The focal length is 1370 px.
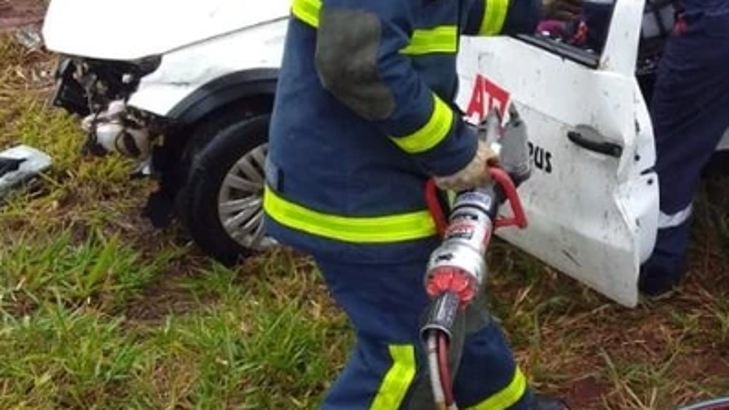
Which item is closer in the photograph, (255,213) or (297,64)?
(297,64)

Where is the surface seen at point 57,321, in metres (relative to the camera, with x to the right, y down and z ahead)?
(-0.94, 0.35, 4.31)

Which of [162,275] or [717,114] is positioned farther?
[162,275]

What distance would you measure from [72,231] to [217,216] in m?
0.72

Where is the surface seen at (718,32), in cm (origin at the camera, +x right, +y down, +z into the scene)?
(98, -48, 370)

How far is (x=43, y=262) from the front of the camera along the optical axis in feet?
15.5

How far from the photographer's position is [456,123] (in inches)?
120

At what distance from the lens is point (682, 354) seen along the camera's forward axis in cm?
403

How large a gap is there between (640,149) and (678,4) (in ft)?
1.73

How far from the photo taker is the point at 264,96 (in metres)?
4.49

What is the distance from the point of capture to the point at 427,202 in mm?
3181

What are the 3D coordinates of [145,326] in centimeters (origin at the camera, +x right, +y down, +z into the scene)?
(-69, 38, 443)

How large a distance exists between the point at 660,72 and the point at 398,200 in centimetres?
112

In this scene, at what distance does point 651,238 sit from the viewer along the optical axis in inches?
144

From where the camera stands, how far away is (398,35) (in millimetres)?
2844

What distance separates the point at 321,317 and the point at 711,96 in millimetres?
1357

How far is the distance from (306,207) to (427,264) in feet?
1.02

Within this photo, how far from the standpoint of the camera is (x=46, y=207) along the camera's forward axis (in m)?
5.17

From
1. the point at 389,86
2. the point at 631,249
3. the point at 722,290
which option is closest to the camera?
the point at 389,86

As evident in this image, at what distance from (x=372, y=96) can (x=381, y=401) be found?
81 cm

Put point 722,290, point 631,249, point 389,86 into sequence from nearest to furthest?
point 389,86 → point 631,249 → point 722,290

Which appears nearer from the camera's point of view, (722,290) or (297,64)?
(297,64)

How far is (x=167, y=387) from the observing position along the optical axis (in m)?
4.01
